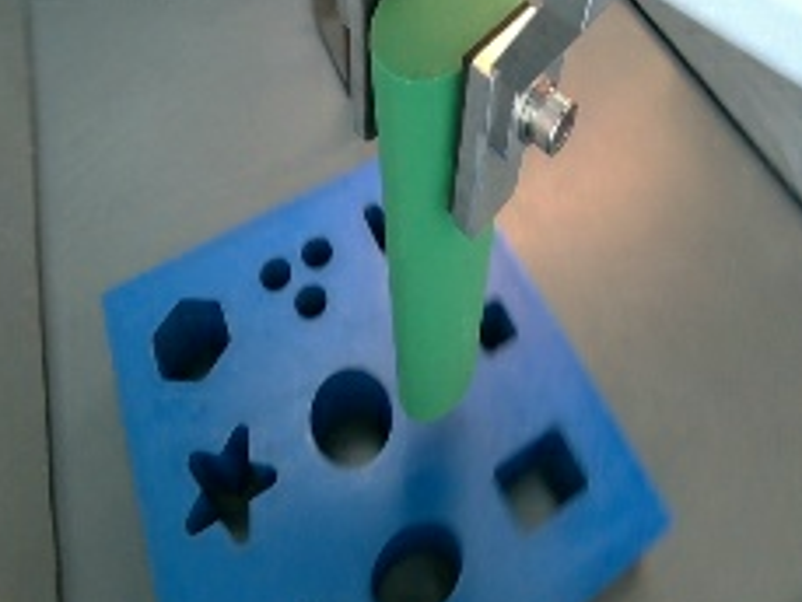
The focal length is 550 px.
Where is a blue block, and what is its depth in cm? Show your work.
Position in the image: (299, 523)
Edges: (151, 564), (573, 353)
Apparent span = √((573 - 151)² + (564 - 353)²) = 472 px
True span ≈ 22.8 cm
Depth = focal length × true span / apparent span = 550 × 22.8 / 472 = 26.6 cm
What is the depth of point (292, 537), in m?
0.259
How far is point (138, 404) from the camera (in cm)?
28.7
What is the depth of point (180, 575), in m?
0.250
